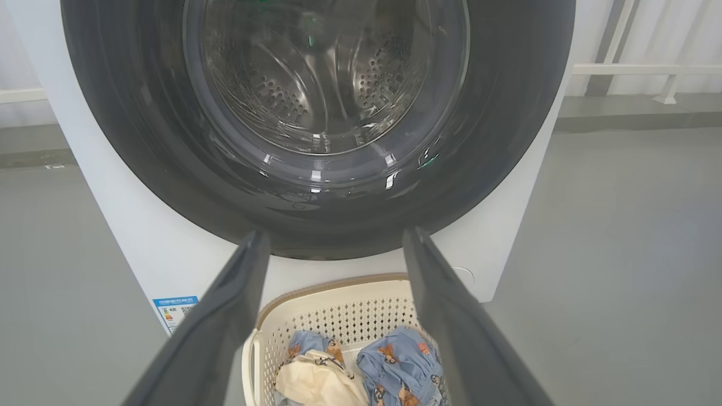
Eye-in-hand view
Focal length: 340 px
Depth to the door at 326,165, please. -> 444 millimetres
Say whether the spot at 676,129 sits closer to the lens than the spot at 425,67 does. -> no
What is the depth value of the spot at 646,63? -> 1279 millimetres
Are the camera and the spot at 29,150 separated by more than 2000 millimetres? -> no
From where the camera stands, is the spot at 650,290 or the spot at 556,358 closer? -> the spot at 556,358
Compute the depth of the spot at 607,404 in camera coordinates. -> 514 millimetres
